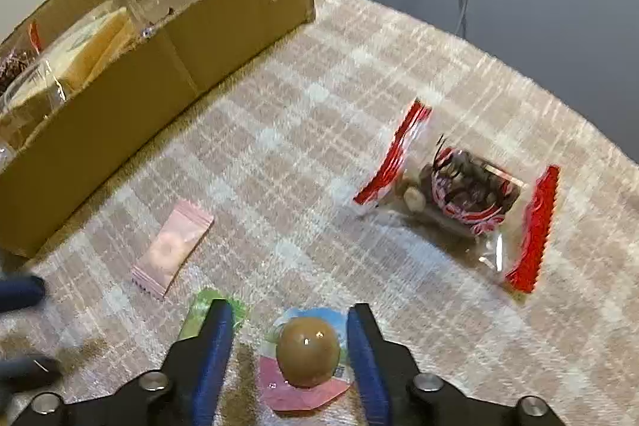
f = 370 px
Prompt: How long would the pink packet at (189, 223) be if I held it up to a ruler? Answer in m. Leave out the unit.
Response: 0.050

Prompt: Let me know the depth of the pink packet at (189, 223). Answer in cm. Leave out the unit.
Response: 17.7

